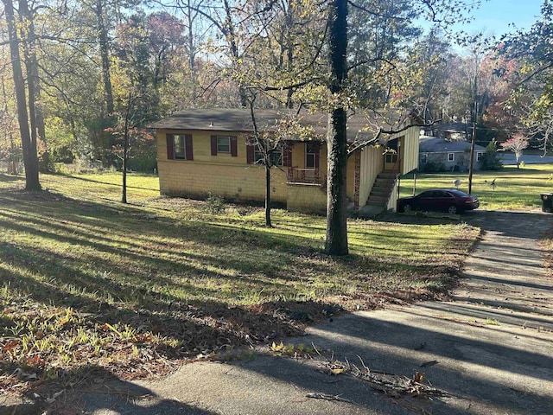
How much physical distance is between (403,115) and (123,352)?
14.7 meters

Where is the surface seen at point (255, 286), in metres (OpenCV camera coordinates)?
(-0.41, 1.53, 8.39)

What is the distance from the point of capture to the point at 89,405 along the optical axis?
3092 mm

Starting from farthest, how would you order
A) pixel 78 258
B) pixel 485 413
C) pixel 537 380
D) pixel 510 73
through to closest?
pixel 510 73 > pixel 78 258 > pixel 537 380 > pixel 485 413

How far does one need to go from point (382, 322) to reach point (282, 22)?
1459 cm

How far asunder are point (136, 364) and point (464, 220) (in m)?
20.5

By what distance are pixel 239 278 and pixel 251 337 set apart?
4385mm

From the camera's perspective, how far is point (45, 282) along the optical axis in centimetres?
669

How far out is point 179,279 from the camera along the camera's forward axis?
848 centimetres

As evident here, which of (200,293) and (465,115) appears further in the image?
(465,115)

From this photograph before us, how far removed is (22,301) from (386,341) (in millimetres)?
4524

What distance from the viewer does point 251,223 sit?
701 inches

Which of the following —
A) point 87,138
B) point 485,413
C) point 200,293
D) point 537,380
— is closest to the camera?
point 485,413

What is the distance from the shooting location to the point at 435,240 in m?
15.2

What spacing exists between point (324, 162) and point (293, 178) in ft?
5.64

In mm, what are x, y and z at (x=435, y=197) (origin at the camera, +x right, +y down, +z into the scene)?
(8431, -526, 22969)

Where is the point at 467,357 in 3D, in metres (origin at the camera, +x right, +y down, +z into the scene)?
(1.97, 1.54, 4.46)

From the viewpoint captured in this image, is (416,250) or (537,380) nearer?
(537,380)

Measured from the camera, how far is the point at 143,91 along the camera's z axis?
2561 cm

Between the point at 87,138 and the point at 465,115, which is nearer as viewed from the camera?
the point at 87,138

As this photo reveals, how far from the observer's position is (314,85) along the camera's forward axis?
11.7 metres

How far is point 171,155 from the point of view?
82.1 ft

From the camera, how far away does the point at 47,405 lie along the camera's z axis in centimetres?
306
